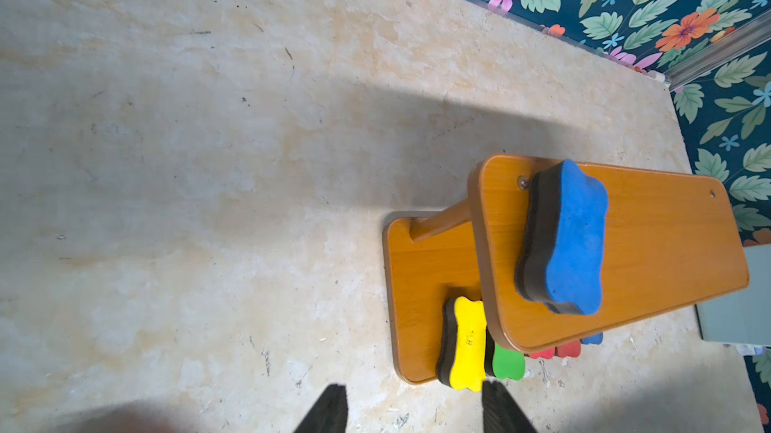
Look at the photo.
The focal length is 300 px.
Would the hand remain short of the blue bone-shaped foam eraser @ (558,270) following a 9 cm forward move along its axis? No.
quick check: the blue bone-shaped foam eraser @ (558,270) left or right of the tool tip Right.
